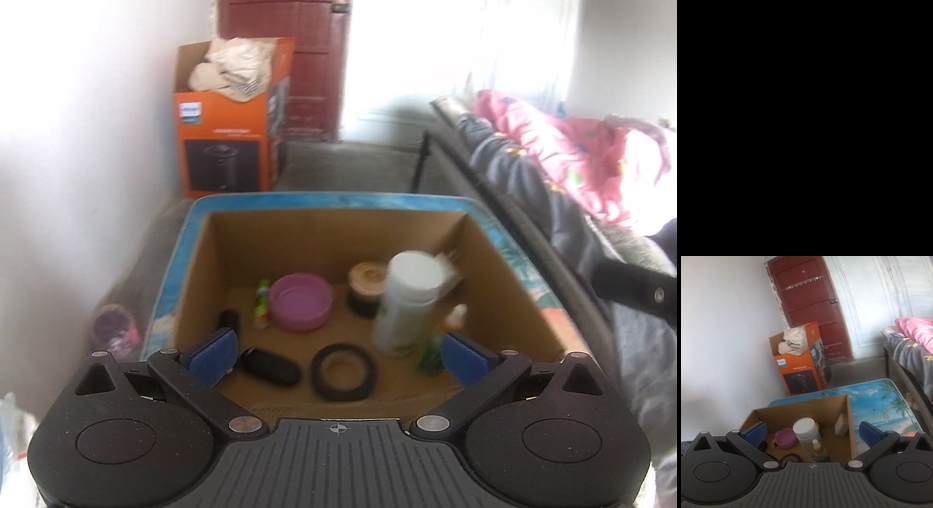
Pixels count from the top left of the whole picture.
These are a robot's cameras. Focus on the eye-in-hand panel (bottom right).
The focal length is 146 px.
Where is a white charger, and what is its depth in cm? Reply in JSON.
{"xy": [841, 424], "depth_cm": 36.4}
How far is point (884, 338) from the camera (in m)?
1.75
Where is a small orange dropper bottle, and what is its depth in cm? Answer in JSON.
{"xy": [817, 447], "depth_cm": 27.9}
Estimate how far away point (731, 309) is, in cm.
102.2
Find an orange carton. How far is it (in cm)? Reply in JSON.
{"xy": [801, 372], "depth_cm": 145.6}
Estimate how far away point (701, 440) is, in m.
0.06
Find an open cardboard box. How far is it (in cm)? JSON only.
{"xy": [795, 413], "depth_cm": 42.0}
